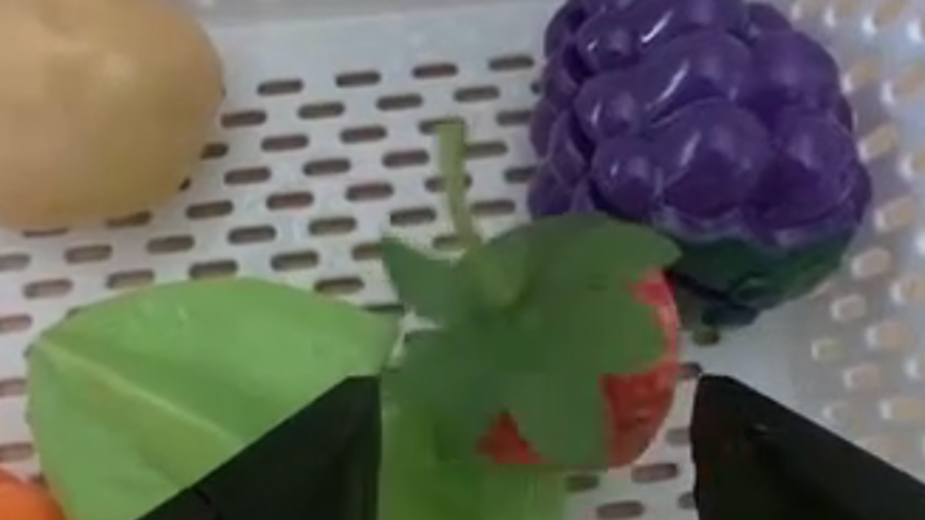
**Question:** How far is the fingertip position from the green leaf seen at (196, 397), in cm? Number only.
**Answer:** 4.7

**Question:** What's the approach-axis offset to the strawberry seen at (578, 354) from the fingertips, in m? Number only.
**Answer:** 0.005

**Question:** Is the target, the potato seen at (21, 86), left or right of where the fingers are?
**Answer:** left

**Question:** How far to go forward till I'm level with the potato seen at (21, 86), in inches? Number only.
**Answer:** 1.4

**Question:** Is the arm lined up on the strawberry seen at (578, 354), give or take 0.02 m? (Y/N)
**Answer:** Y.

